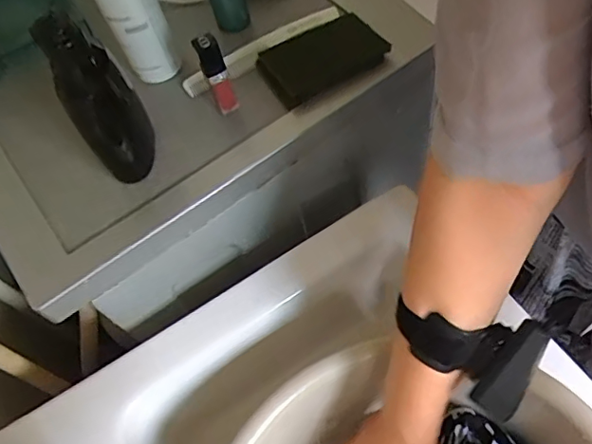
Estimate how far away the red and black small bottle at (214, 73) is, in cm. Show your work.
Edge pixels: (201, 35), (230, 112)
Physical span: about 7.1 cm
Apparent span = sqrt((230 - 201)^2 + (112 - 35)^2) = 82 px
Focal length: about 530 px
Depth = focal length * physical span / apparent span = 530 * 7.1 / 82 = 45.9 cm
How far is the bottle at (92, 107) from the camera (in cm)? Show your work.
Edge pixels: (41, 16), (147, 176)
Physical span: about 15.0 cm
Apparent span = sqrt((147 - 41)^2 + (176 - 16)^2) = 192 px
Depth = focal length * physical span / apparent span = 530 * 15.0 / 192 = 41.4 cm
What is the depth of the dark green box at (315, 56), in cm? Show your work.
Edge pixels: (270, 87), (378, 33)
Physical span: about 11.5 cm
Apparent span = sqrt((378 - 270)^2 + (87 - 33)^2) = 121 px
Depth = focal length * physical span / apparent span = 530 * 11.5 / 121 = 50.4 cm
